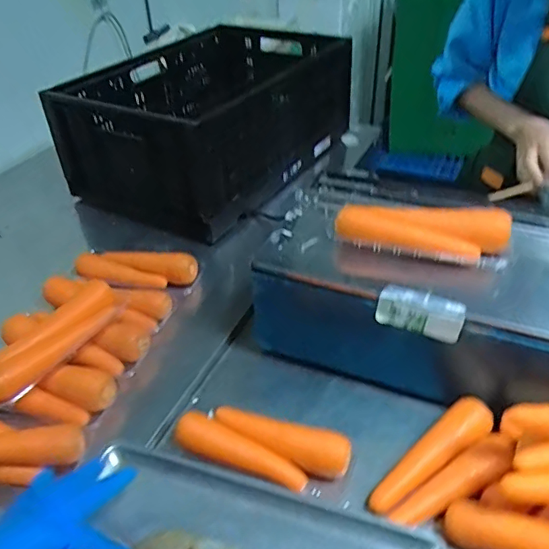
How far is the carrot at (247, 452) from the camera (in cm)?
61.8
